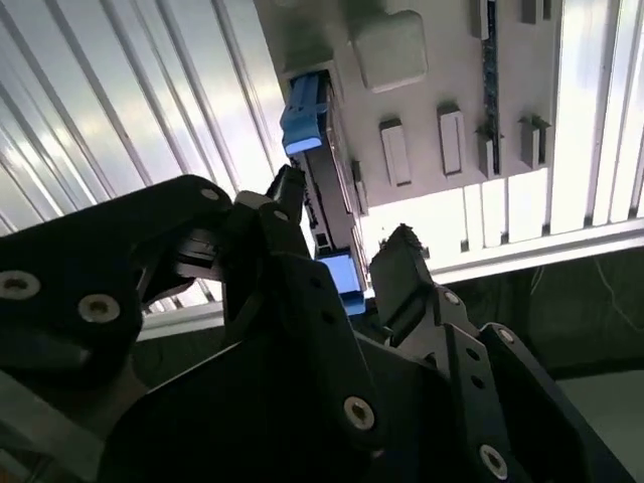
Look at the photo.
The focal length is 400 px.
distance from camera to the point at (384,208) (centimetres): 38
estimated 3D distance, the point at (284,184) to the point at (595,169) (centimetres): 35
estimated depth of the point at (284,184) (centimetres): 14
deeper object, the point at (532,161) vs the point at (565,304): point at (565,304)
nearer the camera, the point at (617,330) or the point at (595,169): point at (595,169)
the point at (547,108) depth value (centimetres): 32
